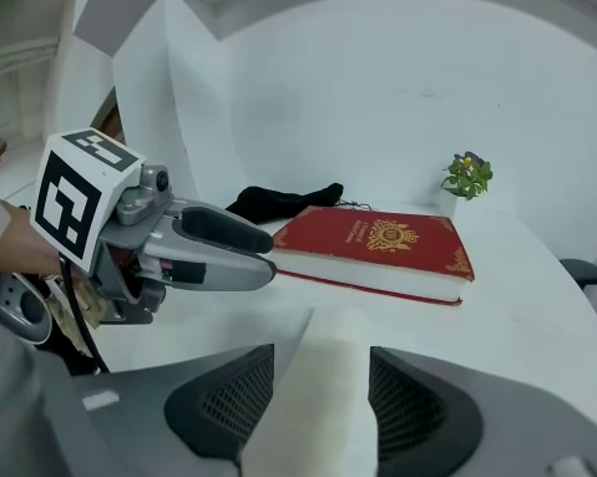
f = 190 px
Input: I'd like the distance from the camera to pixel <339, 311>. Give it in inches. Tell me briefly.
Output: The distance between the lens and pixel <339, 311> is 8.0 in.
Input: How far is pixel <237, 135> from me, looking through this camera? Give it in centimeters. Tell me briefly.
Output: From the viewpoint of this photo, pixel <237, 135> is 56.1 cm away.
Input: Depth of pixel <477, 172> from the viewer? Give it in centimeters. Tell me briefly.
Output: Pixel <477, 172> is at a depth of 27.2 cm.
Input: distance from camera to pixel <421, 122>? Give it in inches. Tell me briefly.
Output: Pixel <421, 122> is at a depth of 13.9 in.
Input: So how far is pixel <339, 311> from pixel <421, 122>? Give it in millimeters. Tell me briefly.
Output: The direct distance between pixel <339, 311> and pixel <421, 122> works out to 457 mm.
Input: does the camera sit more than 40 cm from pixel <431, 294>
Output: no
